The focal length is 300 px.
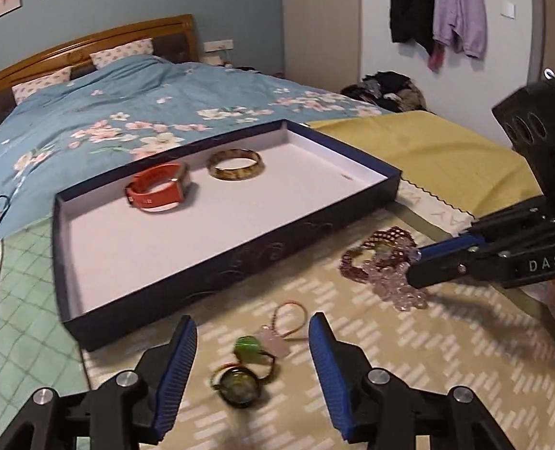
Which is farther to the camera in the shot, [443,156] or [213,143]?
[443,156]

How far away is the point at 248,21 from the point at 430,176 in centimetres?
252.6

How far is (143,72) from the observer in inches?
58.61

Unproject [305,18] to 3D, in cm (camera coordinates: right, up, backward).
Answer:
(27.5, 176.1, -206.3)

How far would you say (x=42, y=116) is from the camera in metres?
1.069

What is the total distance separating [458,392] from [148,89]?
1.680m

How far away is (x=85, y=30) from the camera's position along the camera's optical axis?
146.1cm

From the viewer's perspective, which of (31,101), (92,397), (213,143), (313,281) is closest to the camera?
(92,397)

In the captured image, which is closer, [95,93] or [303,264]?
[303,264]

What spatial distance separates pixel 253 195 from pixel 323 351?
0.207m

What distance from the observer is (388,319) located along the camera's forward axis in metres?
0.173

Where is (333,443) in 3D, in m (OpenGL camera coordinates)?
(0.030, -0.104, -0.112)

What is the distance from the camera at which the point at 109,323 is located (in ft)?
0.480

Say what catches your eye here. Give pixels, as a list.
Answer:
- dark ring (242, 383)
- bed (134, 95)

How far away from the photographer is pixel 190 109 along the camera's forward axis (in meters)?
0.915

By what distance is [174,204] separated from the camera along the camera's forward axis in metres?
0.272

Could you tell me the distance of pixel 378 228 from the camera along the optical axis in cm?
24.8

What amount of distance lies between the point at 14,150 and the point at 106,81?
3.320ft
